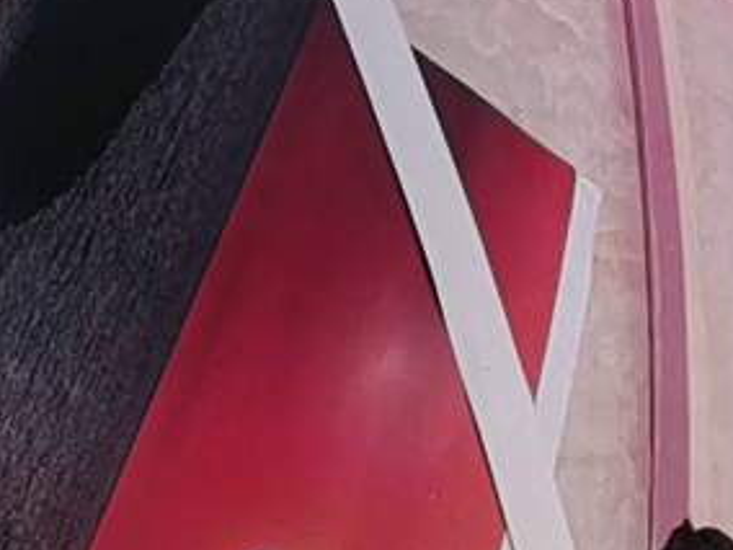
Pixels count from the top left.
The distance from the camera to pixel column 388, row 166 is 306 millimeters.
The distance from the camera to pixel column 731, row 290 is 410 millimeters.
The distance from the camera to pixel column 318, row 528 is 261 millimeters.
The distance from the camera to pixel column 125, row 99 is 258 millimeters.
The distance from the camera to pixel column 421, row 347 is 296 millimeters.
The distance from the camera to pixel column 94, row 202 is 246 millimeters.
